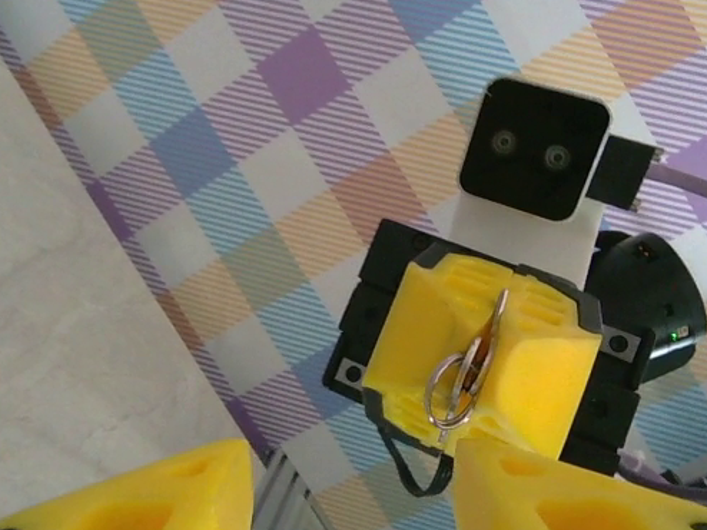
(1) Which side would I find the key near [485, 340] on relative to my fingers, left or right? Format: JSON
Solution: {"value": "right"}
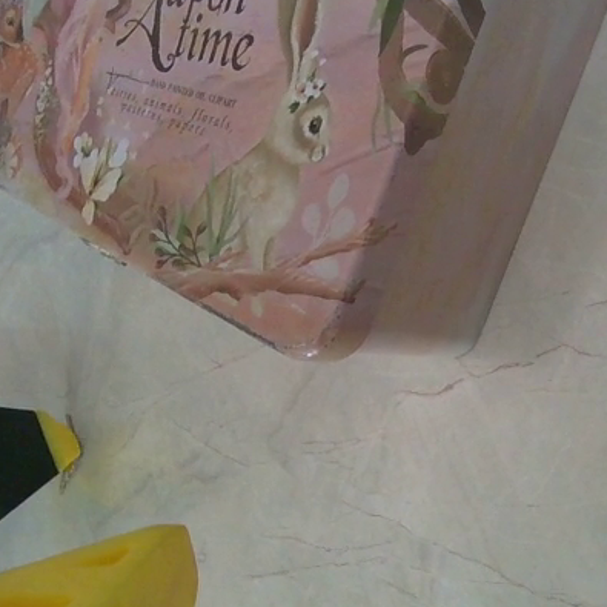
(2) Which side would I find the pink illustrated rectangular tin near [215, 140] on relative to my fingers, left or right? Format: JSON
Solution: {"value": "left"}
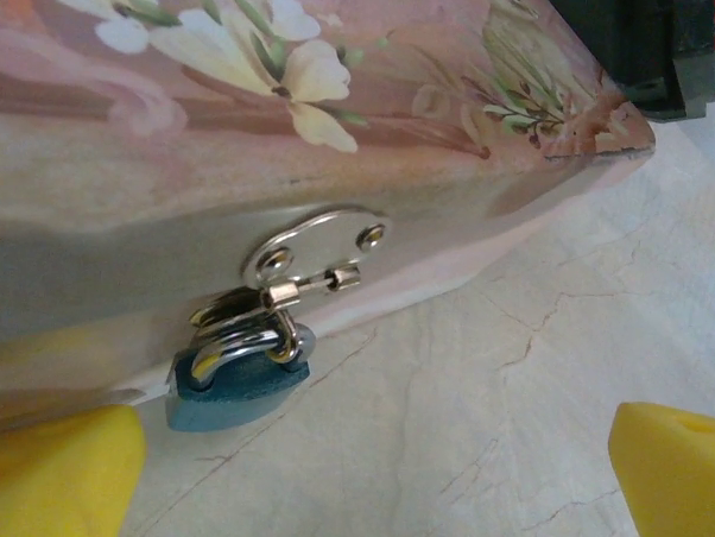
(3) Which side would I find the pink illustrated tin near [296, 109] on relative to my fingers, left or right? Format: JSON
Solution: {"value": "left"}
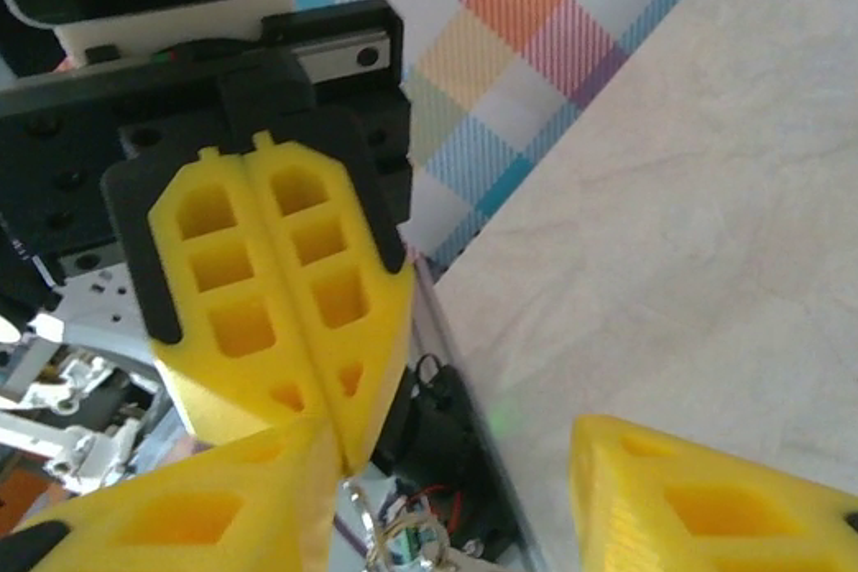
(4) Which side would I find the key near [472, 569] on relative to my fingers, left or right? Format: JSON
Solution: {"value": "right"}
